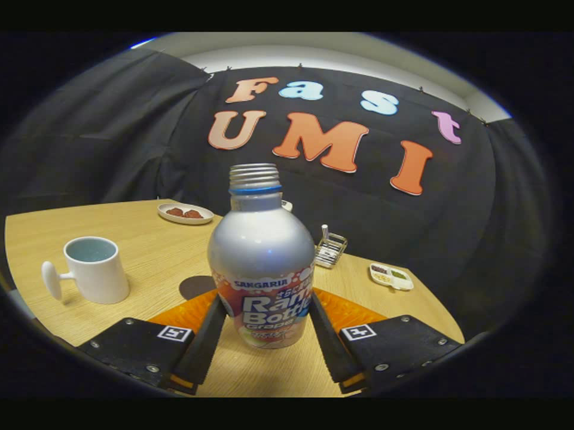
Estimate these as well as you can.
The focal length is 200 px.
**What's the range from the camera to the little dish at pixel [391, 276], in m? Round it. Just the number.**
0.53

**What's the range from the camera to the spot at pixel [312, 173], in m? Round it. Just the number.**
0.80

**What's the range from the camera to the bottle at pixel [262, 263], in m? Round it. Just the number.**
0.09

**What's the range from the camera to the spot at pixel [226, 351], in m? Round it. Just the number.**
0.16

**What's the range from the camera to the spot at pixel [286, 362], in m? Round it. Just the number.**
0.17

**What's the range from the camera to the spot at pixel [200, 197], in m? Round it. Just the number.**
0.94

